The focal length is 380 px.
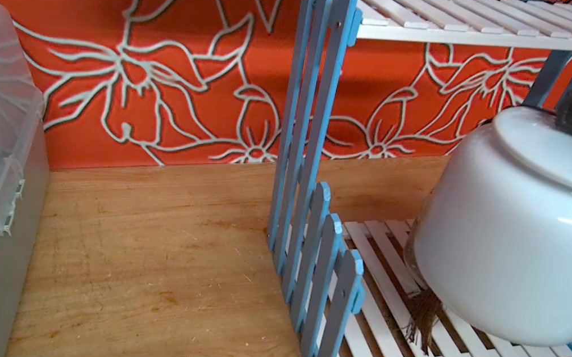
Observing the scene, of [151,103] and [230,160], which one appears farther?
[230,160]

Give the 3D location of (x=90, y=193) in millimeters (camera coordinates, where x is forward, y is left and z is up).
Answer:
(499, 269, -20)

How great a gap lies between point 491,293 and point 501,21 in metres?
0.20

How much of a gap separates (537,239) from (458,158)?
67 mm

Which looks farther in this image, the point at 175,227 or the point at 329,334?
the point at 175,227

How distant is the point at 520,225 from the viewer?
0.22 m

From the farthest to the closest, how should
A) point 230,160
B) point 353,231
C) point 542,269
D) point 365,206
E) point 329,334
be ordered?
point 230,160
point 365,206
point 353,231
point 329,334
point 542,269

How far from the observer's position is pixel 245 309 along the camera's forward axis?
1.302ft

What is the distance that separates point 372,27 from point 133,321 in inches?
12.65

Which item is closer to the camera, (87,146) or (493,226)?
(493,226)

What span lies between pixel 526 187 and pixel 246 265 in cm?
30.0

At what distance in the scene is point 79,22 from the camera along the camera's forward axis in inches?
18.42

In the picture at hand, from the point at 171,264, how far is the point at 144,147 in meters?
0.22

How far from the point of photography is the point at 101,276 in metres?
0.40

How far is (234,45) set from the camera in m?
0.55

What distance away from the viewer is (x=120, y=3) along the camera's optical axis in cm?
47.4

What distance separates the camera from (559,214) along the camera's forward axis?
212mm

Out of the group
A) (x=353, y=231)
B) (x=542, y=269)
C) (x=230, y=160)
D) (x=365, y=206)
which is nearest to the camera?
(x=542, y=269)

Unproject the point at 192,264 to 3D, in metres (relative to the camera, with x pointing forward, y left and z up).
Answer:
(0.433, 0.112, -0.095)

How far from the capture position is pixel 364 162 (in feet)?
2.23

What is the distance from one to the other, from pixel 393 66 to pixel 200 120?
31.6 centimetres

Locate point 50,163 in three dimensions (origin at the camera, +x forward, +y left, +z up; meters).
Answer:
(0.543, 0.354, 0.020)

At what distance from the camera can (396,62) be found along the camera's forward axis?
0.65 metres
